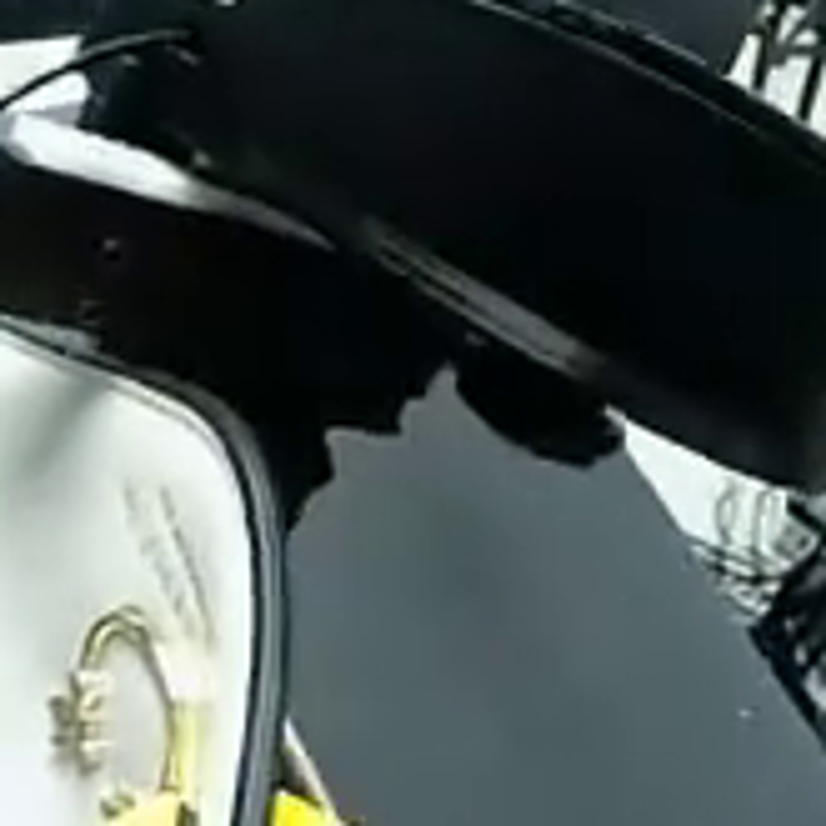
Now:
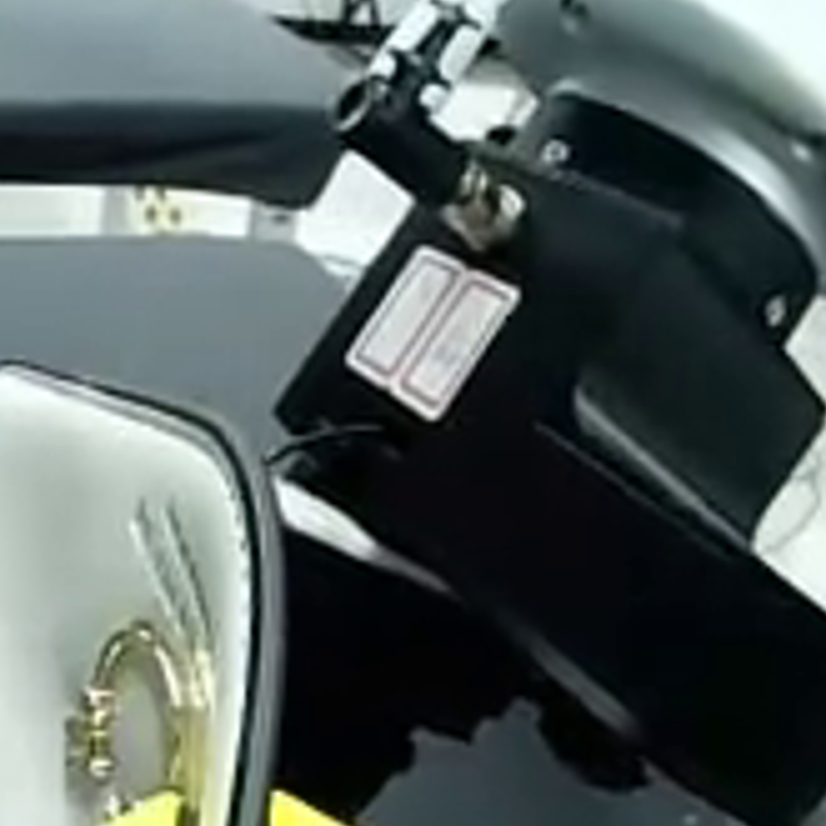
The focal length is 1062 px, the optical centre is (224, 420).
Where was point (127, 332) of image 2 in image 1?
hidden
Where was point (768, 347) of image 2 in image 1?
moved
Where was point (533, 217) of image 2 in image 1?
moved
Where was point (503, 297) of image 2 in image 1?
moved
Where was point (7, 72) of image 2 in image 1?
out of view
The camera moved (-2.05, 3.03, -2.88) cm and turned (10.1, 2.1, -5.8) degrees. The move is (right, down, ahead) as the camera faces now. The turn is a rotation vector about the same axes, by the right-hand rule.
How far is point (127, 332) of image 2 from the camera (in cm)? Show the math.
In image 1: hidden, so can't triangulate
Depth by eye: about 63.6 cm
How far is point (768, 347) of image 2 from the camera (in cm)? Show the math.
In image 1: it moved, so can't triangulate
Depth by eye: about 15.7 cm
